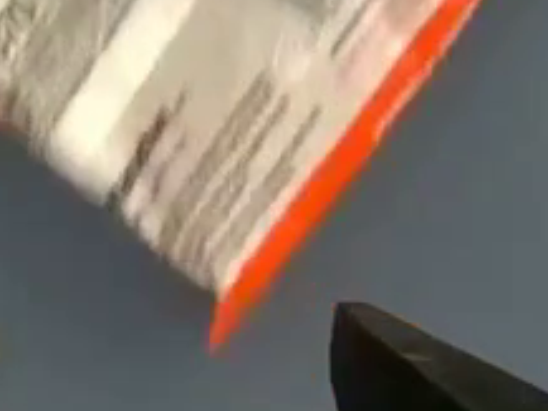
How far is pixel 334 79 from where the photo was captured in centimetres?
13.4

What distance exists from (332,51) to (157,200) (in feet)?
0.120

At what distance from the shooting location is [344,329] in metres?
0.110

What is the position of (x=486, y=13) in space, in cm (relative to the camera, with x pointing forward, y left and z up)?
(16.8, -3.9, 3.6)

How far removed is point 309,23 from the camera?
0.133 metres

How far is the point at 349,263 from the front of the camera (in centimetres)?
17.2

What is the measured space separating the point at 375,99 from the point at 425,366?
0.055 m

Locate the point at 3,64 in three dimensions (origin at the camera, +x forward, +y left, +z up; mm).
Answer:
(138, 47, 25)

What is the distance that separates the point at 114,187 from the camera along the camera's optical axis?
0.138m

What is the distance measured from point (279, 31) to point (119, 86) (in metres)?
0.027

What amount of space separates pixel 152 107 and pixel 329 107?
28mm

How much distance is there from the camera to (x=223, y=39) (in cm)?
13.4

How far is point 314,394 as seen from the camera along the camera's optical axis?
174mm

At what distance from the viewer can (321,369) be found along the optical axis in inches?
6.84

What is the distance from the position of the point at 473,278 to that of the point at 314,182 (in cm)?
5.0

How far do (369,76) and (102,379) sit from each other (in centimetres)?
8.8

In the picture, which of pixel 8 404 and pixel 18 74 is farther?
pixel 8 404

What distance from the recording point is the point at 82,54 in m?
0.136

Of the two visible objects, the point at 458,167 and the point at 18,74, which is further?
the point at 458,167

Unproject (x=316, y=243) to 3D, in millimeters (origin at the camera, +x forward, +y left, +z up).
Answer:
(172, -8, -8)

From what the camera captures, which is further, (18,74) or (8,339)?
(8,339)
